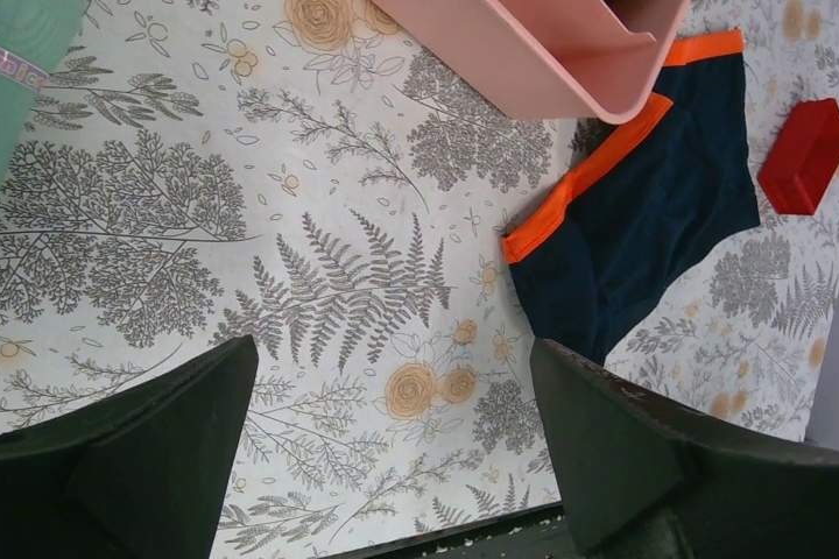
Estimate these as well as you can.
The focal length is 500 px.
(1) Reading the image line by line, starting at the top like a page of text, which of the orange waistband near [712, 46] or the underwear near [654, 200] comes earlier?
Solution: the orange waistband
(2) Viewed upside down, would the underwear near [654, 200] look higher in the photo than the orange waistband near [712, 46]?
Solution: yes
(3) To centre the orange waistband near [712, 46] in the next shot, should the wrist yaw left or right?
Solution: right
(4) Which edge of the image, right or left, is the gripper closer to than the underwear near [654, 200] is?
Solution: left
